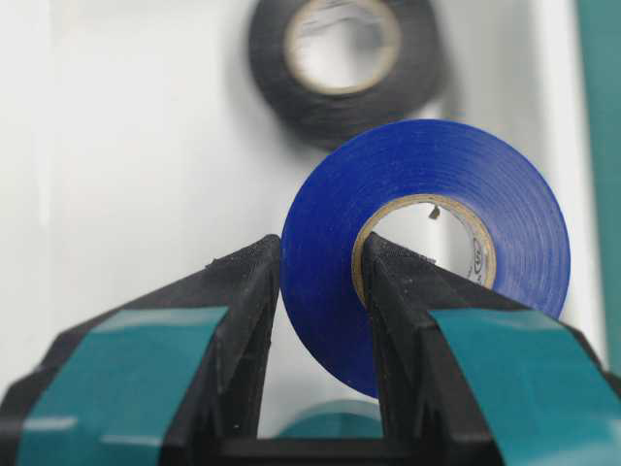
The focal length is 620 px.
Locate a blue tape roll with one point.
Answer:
(427, 195)

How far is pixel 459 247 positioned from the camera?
0.727 feet

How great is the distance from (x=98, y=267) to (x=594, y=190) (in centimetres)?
18.5

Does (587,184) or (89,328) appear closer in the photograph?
(89,328)

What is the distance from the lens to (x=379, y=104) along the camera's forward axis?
20.9 centimetres

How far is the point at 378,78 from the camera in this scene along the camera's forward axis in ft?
0.691

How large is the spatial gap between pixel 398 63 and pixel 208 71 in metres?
0.078

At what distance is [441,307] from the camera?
9.5cm

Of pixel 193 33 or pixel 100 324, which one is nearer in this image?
pixel 100 324

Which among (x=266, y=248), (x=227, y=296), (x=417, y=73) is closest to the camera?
(x=227, y=296)

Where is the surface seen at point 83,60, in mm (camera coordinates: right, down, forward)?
(-92, -67, 254)

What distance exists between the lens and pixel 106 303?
0.791 feet

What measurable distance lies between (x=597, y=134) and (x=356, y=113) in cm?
8.4

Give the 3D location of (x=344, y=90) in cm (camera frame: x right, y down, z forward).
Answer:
(1.2, -4.6, 21.2)

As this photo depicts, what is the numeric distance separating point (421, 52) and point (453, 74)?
0.023 meters

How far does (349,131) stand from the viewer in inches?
8.29

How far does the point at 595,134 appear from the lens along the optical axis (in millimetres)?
218

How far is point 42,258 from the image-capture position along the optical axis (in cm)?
24.8
